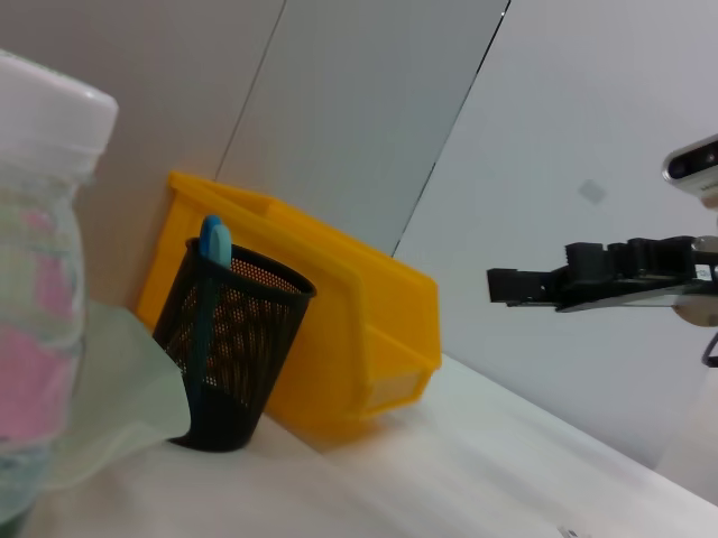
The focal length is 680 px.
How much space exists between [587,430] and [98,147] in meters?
0.791

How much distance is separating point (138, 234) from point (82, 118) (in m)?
0.392

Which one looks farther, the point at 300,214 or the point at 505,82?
the point at 505,82

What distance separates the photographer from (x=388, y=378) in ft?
1.575

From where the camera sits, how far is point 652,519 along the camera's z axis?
0.614 meters

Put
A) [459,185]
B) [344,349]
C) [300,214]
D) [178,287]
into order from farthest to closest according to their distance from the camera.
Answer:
[459,185] > [300,214] > [344,349] > [178,287]

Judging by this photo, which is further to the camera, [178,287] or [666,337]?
[666,337]

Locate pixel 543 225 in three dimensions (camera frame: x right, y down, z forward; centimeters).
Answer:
(24.1, -5.7, 85.8)

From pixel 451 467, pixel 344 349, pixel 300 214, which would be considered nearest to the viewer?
pixel 344 349

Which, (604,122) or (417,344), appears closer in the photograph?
(417,344)

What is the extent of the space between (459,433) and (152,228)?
1.051ft

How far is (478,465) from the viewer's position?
0.561 m

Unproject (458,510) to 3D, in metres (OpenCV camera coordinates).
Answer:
(0.072, 0.161, 0.461)

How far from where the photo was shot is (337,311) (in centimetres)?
45.2

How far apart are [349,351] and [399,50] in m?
0.390

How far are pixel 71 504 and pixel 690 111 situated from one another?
767mm

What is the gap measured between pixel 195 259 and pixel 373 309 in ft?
0.751

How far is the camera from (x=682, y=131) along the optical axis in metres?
0.797

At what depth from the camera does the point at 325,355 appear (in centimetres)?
45.8

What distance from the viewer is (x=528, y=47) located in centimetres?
86.8

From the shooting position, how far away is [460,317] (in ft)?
2.948

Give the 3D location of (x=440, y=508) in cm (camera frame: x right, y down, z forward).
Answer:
(5.9, 15.7, 45.3)

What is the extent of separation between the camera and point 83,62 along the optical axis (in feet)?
1.370
